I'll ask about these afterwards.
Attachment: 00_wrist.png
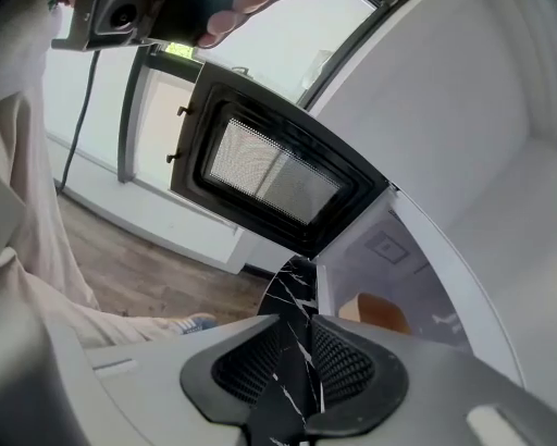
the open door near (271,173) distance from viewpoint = 0.279 m
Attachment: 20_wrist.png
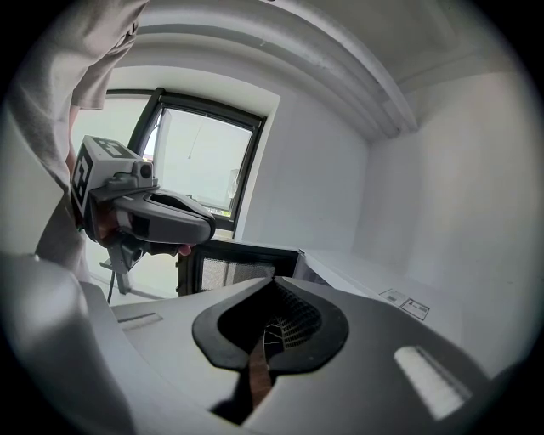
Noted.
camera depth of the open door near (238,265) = 0.349 m
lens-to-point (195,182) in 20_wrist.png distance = 0.977 m
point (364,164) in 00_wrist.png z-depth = 0.232 m
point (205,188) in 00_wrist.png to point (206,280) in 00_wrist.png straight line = 0.754 m
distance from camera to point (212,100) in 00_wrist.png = 0.205 m
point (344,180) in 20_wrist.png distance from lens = 0.965 m
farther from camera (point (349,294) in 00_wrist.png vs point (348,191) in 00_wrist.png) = Point (349,294) in 00_wrist.png
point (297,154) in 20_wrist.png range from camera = 0.775 m
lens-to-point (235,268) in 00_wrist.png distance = 0.974 m
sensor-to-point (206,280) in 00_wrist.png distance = 0.881 m
